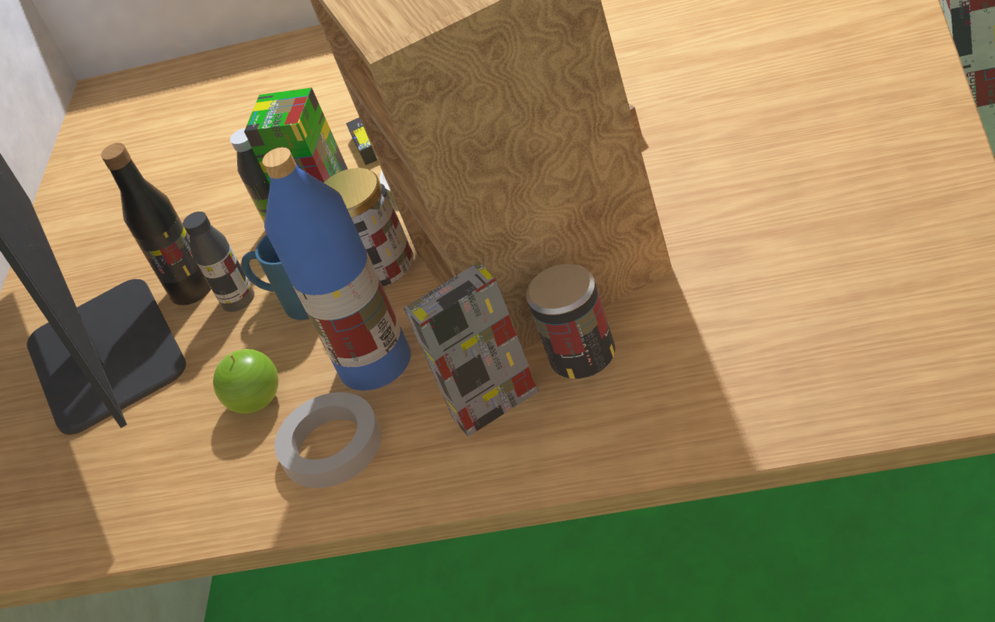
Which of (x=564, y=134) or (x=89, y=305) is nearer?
(x=564, y=134)

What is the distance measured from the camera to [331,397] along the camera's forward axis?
1684mm

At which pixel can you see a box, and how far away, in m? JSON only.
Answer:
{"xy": [472, 348], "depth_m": 1.553}

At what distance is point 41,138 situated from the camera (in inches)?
87.86

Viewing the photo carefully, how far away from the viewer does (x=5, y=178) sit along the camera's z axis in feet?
5.940

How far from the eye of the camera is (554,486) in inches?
60.55

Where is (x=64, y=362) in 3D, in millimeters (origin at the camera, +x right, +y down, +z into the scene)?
(-540, 64, 1879)

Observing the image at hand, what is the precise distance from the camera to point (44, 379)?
1865 millimetres

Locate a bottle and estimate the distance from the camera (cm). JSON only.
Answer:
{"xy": [218, 263], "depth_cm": 182.1}

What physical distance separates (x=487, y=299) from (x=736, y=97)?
551 mm

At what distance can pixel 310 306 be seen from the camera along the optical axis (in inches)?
64.16

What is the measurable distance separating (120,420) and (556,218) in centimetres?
51.8

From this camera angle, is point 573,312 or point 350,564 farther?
point 350,564

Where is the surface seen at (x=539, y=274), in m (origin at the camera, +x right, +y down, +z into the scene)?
(0.045, -0.039, 1.604)

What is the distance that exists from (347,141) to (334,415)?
0.517 meters

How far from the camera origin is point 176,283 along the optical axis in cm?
188.3

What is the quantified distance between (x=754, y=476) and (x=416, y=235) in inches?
21.69

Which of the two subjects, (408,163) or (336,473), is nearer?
(408,163)

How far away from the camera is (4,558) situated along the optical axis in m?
1.680
